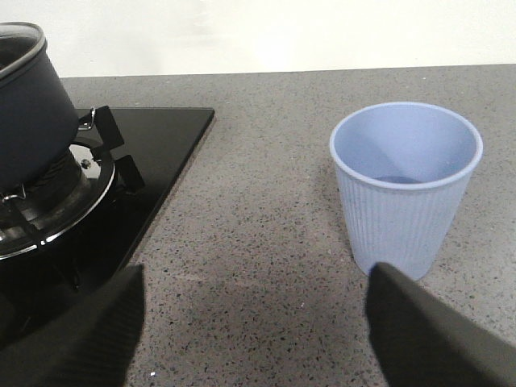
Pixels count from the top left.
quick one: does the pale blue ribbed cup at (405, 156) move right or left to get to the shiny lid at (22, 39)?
Left.

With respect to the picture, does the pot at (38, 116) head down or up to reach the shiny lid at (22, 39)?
Up.

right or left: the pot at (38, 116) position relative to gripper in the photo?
Left.

